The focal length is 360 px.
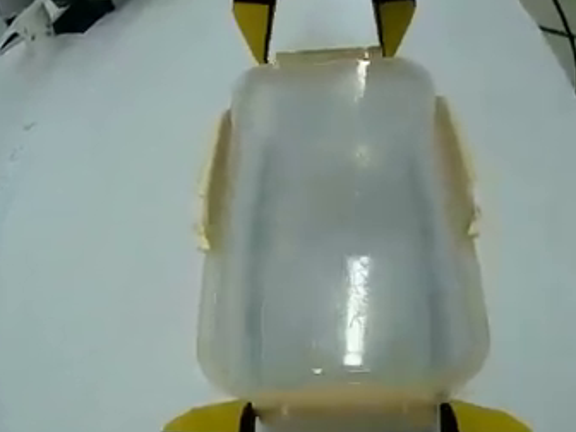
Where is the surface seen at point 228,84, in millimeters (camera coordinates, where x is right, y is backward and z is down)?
(-56, -310, -117)

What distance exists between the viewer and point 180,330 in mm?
208

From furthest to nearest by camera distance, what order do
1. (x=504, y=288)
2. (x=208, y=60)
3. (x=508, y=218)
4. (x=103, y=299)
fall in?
1. (x=208, y=60)
2. (x=103, y=299)
3. (x=508, y=218)
4. (x=504, y=288)

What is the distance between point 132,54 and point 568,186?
466 millimetres

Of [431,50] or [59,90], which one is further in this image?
[59,90]

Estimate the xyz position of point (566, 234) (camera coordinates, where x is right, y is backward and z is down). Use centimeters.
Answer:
(18.3, -19.0, 1.0)

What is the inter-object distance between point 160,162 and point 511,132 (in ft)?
0.907

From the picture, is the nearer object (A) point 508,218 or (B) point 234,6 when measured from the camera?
(B) point 234,6

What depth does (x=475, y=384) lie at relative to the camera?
16.1cm

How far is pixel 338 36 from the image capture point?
32.2cm

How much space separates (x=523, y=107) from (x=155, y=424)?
35.6 centimetres

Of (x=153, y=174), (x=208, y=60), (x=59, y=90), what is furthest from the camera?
(x=59, y=90)

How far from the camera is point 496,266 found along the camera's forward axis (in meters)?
0.190

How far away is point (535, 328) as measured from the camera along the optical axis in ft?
0.548

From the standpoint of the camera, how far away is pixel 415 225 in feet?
0.557

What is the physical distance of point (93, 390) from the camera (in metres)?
0.198

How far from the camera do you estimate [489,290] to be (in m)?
0.184

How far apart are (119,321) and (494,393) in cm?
23.4

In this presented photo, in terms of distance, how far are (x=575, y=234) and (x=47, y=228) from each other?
417 millimetres

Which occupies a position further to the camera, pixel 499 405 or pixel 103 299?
pixel 103 299

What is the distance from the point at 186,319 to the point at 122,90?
0.265 meters

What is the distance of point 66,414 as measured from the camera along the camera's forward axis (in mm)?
192

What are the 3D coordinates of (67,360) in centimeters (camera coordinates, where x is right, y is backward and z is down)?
(-16.3, -21.1, 9.8)
